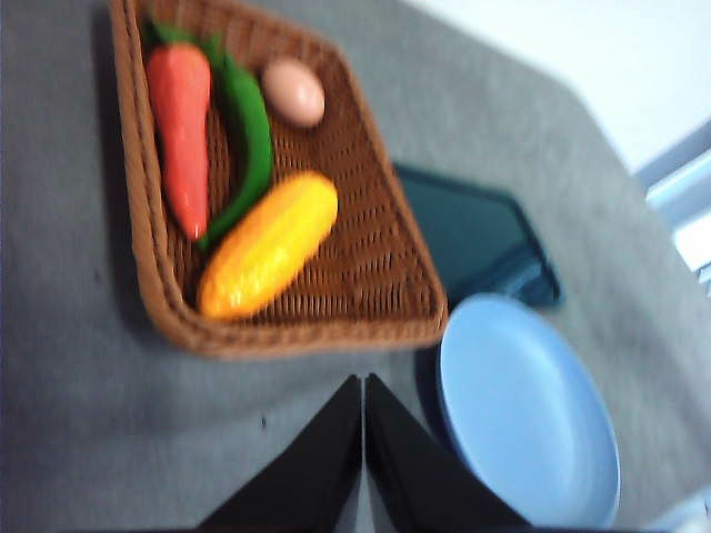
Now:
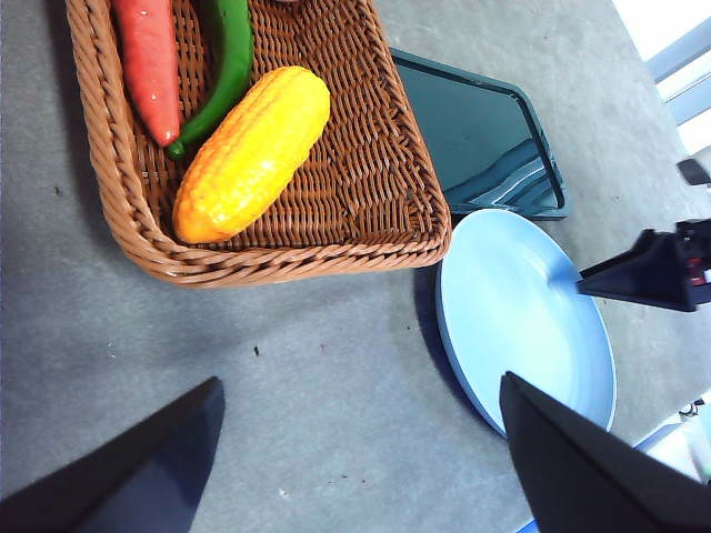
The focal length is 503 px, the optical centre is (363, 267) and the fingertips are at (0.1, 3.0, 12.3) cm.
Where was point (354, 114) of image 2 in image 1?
[359, 216]
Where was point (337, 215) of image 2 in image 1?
[342, 298]
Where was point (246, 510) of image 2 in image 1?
out of view
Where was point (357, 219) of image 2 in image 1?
[360, 301]
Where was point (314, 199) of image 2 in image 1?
[322, 284]
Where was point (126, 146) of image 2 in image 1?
[162, 236]
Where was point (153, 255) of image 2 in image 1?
[178, 329]
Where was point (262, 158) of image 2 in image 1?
[276, 250]
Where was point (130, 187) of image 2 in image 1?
[164, 269]
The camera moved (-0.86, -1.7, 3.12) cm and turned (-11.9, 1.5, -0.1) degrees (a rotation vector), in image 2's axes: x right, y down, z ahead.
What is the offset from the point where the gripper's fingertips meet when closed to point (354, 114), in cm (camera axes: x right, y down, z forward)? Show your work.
In image 1: (359, 216)
Lens distortion: small
Without the rotation = (359, 216) rotated by (11.9, -1.5, 0.1) degrees = (345, 106)
Shift in x = 345 - 354 = -9 px, too small to triangulate
Depth ≈ 34.9 cm
Right of the camera = (x - centre x) × depth / focal length = (354 - 363) × 34.9 / 503 = -0.6 cm
Down from the camera = (y - centre y) × depth / focal length = (114 - 267) × 34.9 / 503 = -10.6 cm
From the fingertips = (right, down, depth) - fingertips = (-0.6, -10.6, 34.9) - (0.1, 3.0, 12.3) = (-0.7, -13.6, 22.6) cm
Is that point where the fingertips would close? no
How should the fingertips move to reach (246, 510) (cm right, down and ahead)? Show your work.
In image 1: out of view, so can't triangulate
Depth ≈ 24.2 cm
Right of the camera = (x - centre x) × depth / focal length = (246 - 363) × 24.2 / 503 = -5.6 cm
Down from the camera = (y - centre y) × depth / focal length = (510 - 267) × 24.2 / 503 = 11.7 cm
From the fingertips = (right, down, depth) - fingertips = (-5.6, 11.7, 24.2) - (0.1, 3.0, 12.3) = (-5.7, 8.7, 11.9) cm
Is that point where the fingertips would close? no
